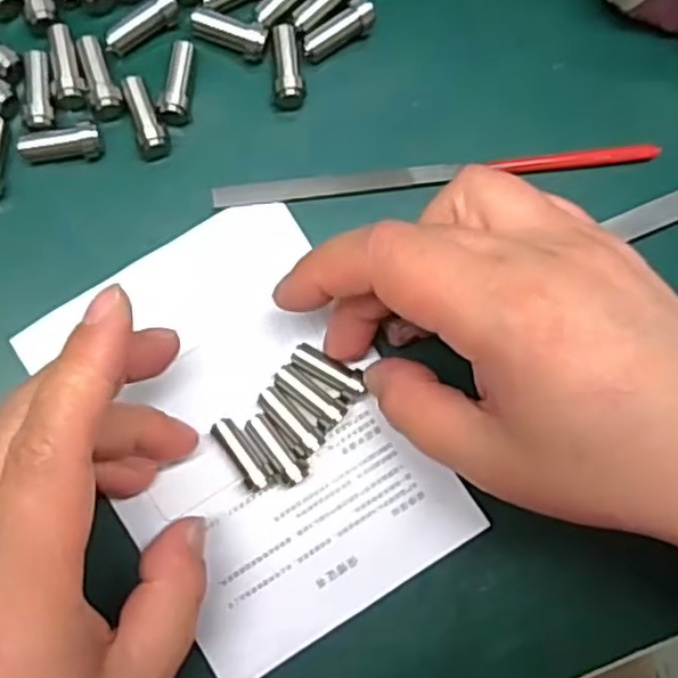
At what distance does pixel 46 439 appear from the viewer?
6.47 inches

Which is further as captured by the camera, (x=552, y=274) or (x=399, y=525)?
(x=399, y=525)

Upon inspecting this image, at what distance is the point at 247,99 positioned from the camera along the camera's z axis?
0.277 metres

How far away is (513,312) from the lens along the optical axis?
0.187m

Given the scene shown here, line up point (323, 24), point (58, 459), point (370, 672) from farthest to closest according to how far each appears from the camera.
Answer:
1. point (323, 24)
2. point (370, 672)
3. point (58, 459)

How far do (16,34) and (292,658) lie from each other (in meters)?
0.233

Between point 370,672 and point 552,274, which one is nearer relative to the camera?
point 552,274

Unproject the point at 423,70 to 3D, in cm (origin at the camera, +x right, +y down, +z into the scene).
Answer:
(3.0, -9.6, 28.5)

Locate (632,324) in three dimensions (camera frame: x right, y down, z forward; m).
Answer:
(0.072, -0.003, 0.192)

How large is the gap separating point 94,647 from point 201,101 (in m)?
0.187

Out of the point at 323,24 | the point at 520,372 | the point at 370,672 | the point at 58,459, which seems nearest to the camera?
the point at 58,459

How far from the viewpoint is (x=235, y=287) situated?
25.9 centimetres

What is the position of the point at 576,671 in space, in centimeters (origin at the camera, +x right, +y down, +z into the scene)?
(8.1, 11.5, 25.2)

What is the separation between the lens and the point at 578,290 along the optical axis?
0.190 meters

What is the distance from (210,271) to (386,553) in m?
0.113

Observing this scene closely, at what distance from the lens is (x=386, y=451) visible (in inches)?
10.06

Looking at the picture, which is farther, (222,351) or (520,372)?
(222,351)

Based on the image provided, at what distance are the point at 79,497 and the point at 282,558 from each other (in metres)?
0.095

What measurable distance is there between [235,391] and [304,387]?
2.4 cm

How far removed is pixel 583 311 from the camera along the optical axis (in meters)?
0.189

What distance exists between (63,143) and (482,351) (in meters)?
0.155

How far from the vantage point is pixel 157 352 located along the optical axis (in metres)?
0.210

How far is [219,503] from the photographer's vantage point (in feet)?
0.813
